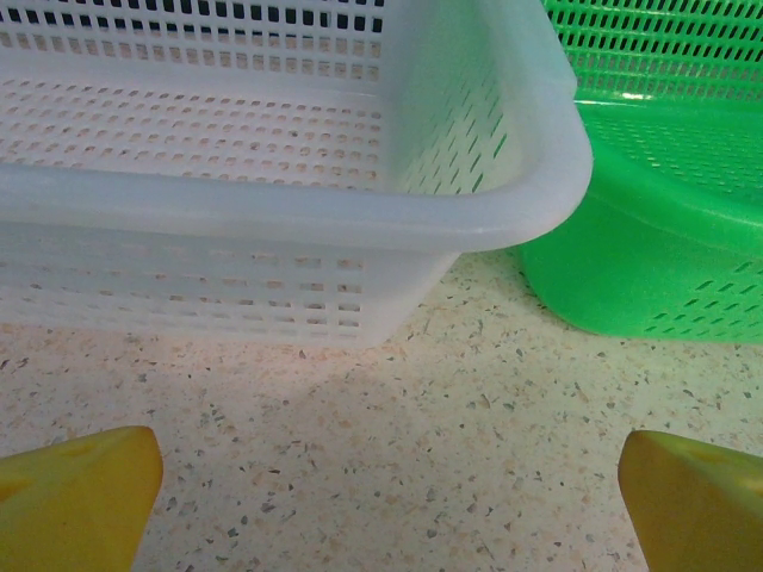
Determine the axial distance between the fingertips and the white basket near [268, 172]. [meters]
0.180 m

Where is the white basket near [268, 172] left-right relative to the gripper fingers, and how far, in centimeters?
Left 6.5 cm

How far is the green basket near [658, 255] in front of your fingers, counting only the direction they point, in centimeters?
6.1 cm

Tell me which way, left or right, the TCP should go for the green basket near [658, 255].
Right

